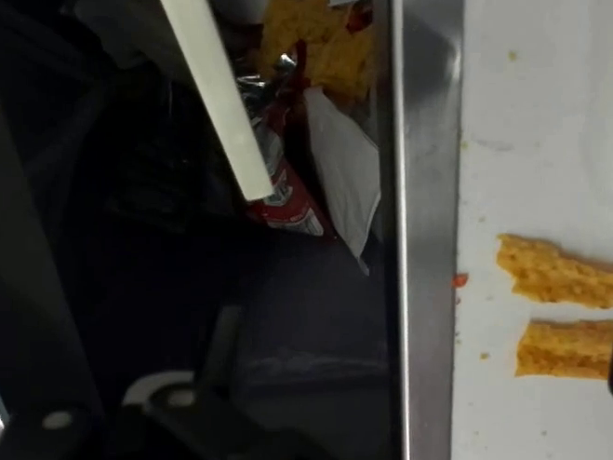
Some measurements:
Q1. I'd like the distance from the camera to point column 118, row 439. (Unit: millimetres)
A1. 111

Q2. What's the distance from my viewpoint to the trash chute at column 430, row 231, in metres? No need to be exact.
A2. 0.22

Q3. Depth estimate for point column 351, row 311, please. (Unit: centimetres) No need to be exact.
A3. 51

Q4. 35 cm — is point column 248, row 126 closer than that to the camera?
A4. Yes.

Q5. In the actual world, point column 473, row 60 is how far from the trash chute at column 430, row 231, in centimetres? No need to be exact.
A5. 5

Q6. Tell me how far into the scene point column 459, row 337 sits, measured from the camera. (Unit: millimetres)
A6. 235

